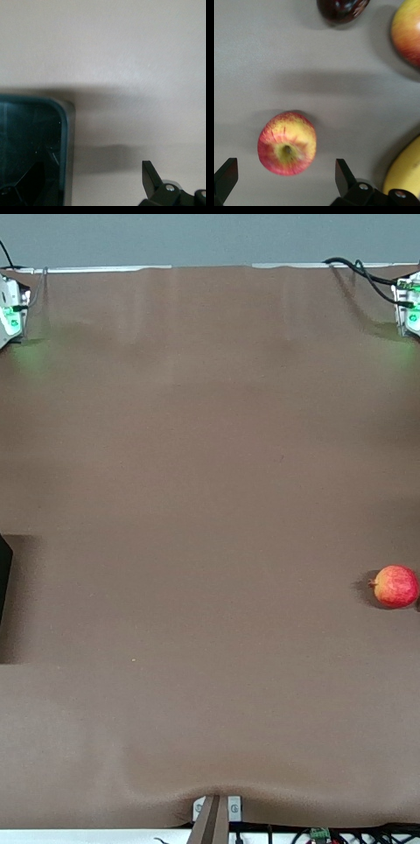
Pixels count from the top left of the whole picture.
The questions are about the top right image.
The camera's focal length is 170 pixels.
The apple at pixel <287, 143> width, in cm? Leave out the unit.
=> 6.7
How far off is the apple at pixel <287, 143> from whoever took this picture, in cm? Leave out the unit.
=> 18.4
